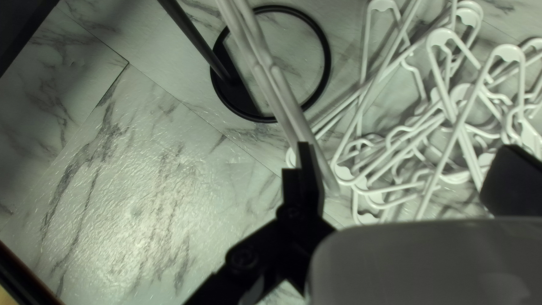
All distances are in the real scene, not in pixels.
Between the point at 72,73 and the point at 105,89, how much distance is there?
59 millimetres

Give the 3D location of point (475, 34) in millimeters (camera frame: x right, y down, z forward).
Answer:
(247, -152, 376)

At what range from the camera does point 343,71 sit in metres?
0.400

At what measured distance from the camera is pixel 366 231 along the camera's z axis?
0.081 m

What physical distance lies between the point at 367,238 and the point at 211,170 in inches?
13.60

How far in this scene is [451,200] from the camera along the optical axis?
14.29 inches

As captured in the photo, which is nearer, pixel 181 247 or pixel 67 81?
pixel 181 247

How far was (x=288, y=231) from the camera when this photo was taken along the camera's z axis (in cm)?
10.3

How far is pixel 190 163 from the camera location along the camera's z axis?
41.3 centimetres

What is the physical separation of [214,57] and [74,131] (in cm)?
25.6

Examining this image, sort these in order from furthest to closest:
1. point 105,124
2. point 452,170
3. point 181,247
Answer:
point 105,124, point 181,247, point 452,170

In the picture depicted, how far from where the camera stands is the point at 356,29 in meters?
0.404

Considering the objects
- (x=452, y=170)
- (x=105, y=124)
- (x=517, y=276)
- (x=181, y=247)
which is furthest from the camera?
(x=105, y=124)

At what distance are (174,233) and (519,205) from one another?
0.368 m

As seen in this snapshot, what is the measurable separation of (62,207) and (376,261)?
477 millimetres

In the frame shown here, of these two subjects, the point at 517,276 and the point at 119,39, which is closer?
the point at 517,276

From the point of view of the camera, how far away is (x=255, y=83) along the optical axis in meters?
0.414

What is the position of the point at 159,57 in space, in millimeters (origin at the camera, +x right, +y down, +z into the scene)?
(-158, -145, 436)

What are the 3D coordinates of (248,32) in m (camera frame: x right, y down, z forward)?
(-0.016, -0.083, 0.201)

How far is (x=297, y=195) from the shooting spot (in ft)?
0.402

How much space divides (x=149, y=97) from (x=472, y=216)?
43.6 centimetres

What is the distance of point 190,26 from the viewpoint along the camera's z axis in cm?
26.3
